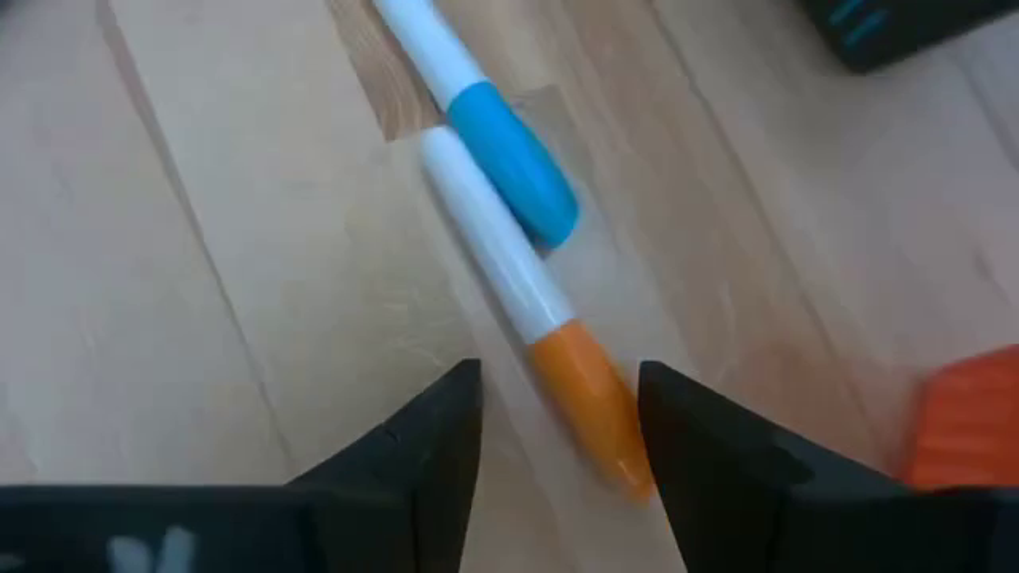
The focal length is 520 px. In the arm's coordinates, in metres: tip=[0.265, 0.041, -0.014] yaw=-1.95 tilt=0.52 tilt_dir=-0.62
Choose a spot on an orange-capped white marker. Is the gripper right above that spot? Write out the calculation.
Orange-capped white marker: at (561, 354)
Where the gripper would land: (560, 376)
Error right in the picture ≈ -0.001 m
Error up in the picture ≈ 0.004 m
Picture right, in the arm's axes = (cos(yaw), sin(yaw)) = (cos(-1.95), sin(-1.95)) = (-0.370, -0.929)
Picture up, in the arm's axes = (-sin(yaw), cos(yaw)) = (0.929, -0.370)
Move = error right × picture right + error up × picture up = -0.001 × (-0.370, -0.929) + 0.004 × (0.929, -0.370) = (0.004, -0.001) m
Goal = tip + move = (0.265, 0.041) + (0.004, -0.001) = (0.269, 0.040) m
Length of the move = √(0.004² + (-0.001)²) = 0.004 m
Lined up (within 0.02 m)? 0.004 < 0.02, so yes
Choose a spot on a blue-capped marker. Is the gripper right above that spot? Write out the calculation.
Blue-capped marker: at (508, 156)
Where the gripper would land: (560, 376)
Error right in the picture ≈ -0.011 m
Error up in the picture ≈ 0.045 m
Picture right, in the arm's axes = (cos(yaw), sin(yaw)) = (cos(-1.95), sin(-1.95)) = (-0.370, -0.929)
Picture up, in the arm's axes = (-sin(yaw), cos(yaw)) = (0.929, -0.370)
Move = error right × picture right + error up × picture up = -0.011 × (-0.370, -0.929) + 0.045 × (0.929, -0.370) = (0.046, -0.006) m
Goal = tip + move = (0.265, 0.041) + (0.046, -0.006) = (0.311, 0.035) m
Length of the move = √(0.046² + (-0.006)²) = 0.046 m
Lined up (within 0.02 m)? 0.046 ≥ 0.02, so no
